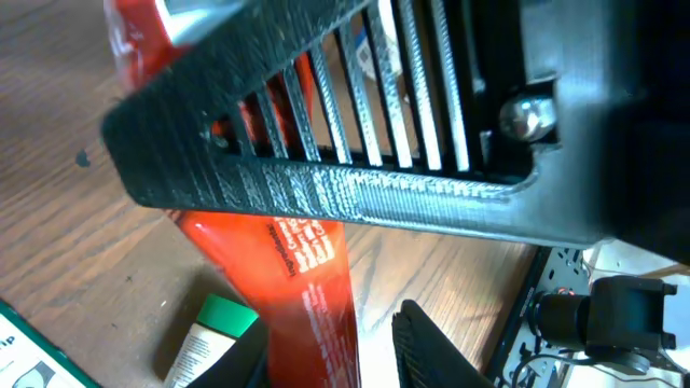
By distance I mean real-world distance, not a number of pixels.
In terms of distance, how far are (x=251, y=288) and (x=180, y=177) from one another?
2.4 centimetres

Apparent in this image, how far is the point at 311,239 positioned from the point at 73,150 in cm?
33.3

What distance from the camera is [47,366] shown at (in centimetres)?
25.5

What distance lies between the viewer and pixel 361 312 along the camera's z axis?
1.231ft

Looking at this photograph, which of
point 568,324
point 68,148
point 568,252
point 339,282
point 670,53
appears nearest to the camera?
point 670,53

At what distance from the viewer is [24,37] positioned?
305 mm

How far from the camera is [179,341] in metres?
0.30

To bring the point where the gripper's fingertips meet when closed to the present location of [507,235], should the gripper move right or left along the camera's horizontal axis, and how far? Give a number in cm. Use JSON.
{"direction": "right", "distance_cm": 2.8}

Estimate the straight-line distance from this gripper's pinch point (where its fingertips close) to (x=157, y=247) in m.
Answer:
0.27

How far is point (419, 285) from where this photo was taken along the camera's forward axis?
41.3 cm

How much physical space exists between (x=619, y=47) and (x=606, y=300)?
40.7cm

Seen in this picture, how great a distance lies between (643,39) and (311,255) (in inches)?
2.41

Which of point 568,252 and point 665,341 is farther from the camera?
point 568,252

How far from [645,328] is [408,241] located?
236 mm

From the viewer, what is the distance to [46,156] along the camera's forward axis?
29.2 cm

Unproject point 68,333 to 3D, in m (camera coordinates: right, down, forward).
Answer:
(-0.219, 0.109, 0.272)

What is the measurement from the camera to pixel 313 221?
0.212ft

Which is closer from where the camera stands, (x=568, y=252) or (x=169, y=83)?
(x=169, y=83)

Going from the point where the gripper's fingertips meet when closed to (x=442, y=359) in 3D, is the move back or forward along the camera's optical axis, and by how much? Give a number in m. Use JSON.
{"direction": "back", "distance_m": 0.032}

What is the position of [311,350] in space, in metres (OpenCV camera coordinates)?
(-0.007, 0.031, 0.070)

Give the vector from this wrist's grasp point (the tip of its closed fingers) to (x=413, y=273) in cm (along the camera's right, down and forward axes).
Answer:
(7.9, 5.9, 31.7)

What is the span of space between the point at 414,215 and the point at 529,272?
0.50 metres

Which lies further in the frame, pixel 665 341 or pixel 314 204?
pixel 665 341

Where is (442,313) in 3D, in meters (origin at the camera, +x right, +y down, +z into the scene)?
(0.114, 0.142, 0.416)

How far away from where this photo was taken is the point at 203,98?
2.05 inches

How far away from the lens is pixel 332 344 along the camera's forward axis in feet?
0.23

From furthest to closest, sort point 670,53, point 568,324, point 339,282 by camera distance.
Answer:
point 568,324, point 339,282, point 670,53
